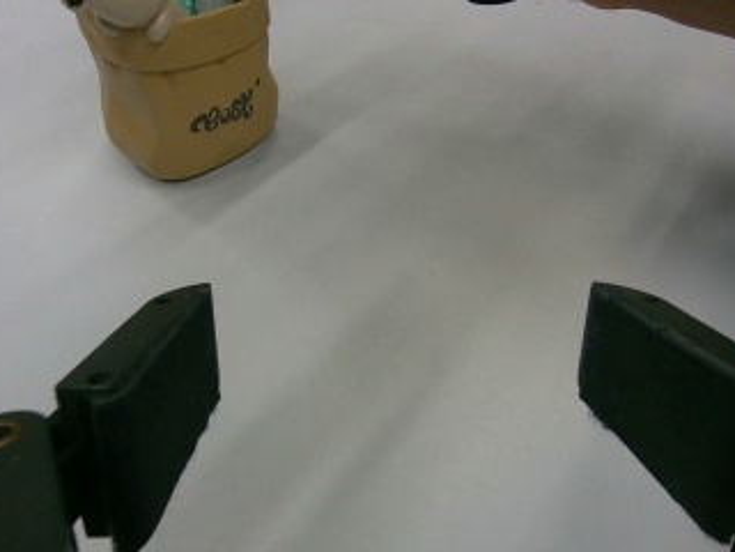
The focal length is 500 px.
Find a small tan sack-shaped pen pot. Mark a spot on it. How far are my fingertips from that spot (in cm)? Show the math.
Where the fingertips would meet: at (402, 309), depth ≈ 11.4 cm
Small tan sack-shaped pen pot: at (189, 95), depth ≈ 20.9 cm
Forward = object depth − fingertip depth = 20.9 − 11.4 = 9.5 cm
Right of the fingertips ≈ -8.1 cm
Down from the fingertips ≈ -8.3 cm
Straight-line distance = √(forward² + right² + down²) = √(9.5² + (-8.1)² + (-8.3)²) = 15.0 cm
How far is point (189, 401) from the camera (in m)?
0.087
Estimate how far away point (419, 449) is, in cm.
18.3
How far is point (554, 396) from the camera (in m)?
0.198
